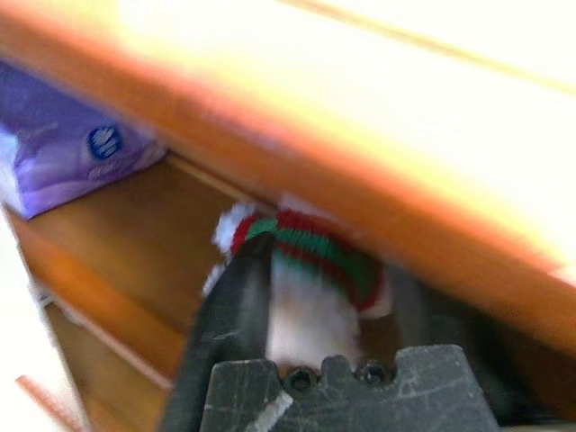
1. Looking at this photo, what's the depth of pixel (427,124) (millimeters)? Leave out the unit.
94
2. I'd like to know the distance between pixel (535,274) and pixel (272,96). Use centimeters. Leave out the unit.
6.7
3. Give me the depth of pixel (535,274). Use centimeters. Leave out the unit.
6.6
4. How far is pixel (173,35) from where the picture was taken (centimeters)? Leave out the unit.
10.1
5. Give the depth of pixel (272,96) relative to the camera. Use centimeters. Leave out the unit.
8.5
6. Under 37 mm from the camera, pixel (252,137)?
no
